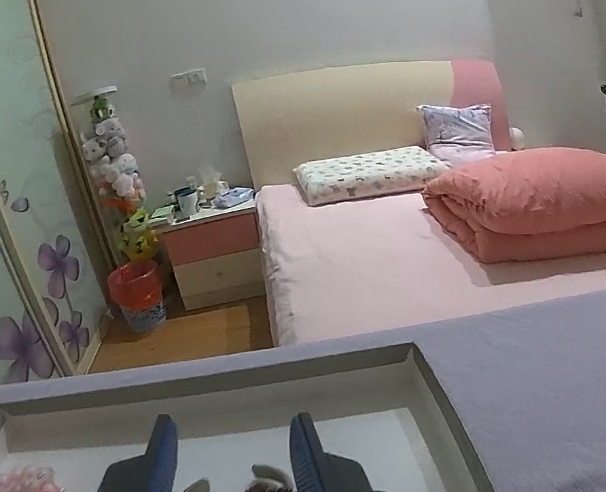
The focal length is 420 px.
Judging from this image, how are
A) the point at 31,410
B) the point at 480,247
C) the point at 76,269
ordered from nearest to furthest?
the point at 31,410
the point at 480,247
the point at 76,269

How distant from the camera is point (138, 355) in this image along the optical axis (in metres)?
1.653

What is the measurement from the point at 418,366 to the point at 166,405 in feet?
0.552

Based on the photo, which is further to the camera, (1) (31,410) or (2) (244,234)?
(2) (244,234)

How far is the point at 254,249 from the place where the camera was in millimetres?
1876

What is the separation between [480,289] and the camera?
3.108 ft

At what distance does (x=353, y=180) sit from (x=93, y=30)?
1.502 meters

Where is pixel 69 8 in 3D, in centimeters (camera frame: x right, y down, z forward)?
(-111.5, -132.2, 168.4)

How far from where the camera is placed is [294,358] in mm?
264

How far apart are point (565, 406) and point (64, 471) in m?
0.341

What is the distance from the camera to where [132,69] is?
185.2 cm

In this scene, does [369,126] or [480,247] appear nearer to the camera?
[480,247]

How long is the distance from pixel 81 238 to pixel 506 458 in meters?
2.029

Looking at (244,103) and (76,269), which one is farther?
(244,103)

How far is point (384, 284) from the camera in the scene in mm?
1031

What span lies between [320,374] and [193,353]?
147.9 cm

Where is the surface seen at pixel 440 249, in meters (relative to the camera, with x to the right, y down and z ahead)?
(0.404, -0.003, 1.183)

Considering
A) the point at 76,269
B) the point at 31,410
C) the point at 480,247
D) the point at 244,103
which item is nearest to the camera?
the point at 31,410

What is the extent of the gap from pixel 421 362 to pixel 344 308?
2.315 feet

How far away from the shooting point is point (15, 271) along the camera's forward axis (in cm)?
125.2

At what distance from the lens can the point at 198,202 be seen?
193.5 cm

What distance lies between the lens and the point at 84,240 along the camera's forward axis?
6.148 feet

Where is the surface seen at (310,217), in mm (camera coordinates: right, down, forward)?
(28, -106, 1562)
